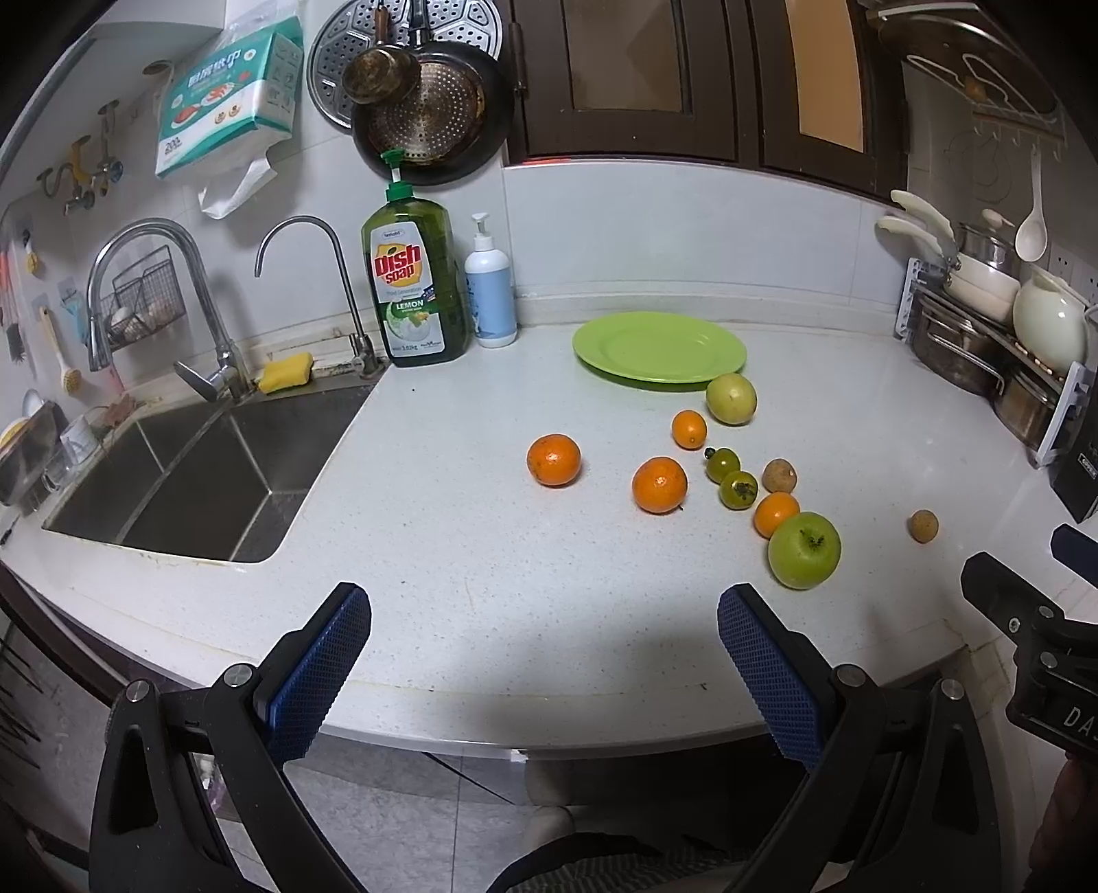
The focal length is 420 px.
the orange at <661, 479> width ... 0.04 meters
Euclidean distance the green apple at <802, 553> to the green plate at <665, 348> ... 0.37 meters
